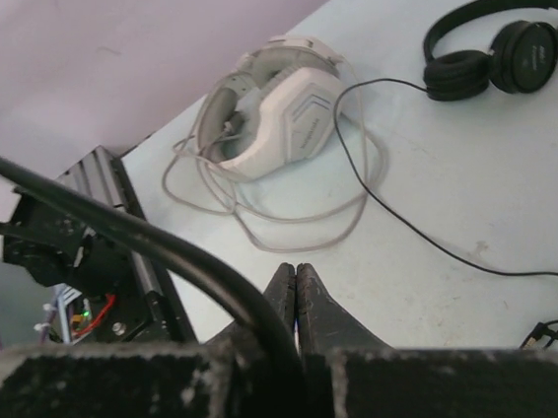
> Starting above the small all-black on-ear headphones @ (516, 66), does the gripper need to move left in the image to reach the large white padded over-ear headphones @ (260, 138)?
yes
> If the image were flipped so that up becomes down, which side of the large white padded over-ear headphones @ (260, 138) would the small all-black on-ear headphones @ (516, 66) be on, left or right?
right
